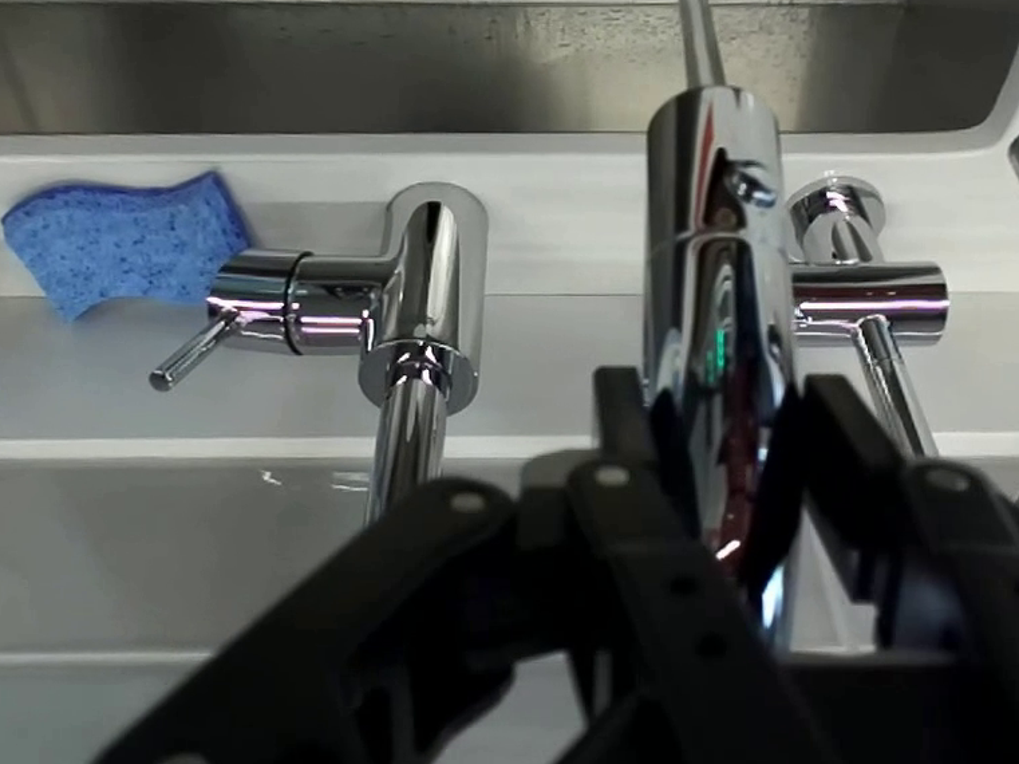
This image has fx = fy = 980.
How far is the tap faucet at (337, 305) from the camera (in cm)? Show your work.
Actual size ≈ 12.9 cm
Edges: (248, 250), (476, 391)
Size in the image = √((476 − 248)² + (391 − 250)²) = 268 px
Depth = focal length × actual size ÷ size in the image = 980 × 12.9 ÷ 268 = 47.2 cm
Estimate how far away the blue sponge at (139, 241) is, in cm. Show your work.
Actual size ≈ 11.1 cm
Edges: (20, 259), (244, 226)
Size in the image = √((244 − 20)² + (259 − 226)²) = 226 px
Depth = focal length × actual size ÷ size in the image = 980 × 11.1 ÷ 226 = 48.1 cm
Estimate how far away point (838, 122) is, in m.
0.53
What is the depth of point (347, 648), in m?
0.09
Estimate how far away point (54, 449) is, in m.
0.47
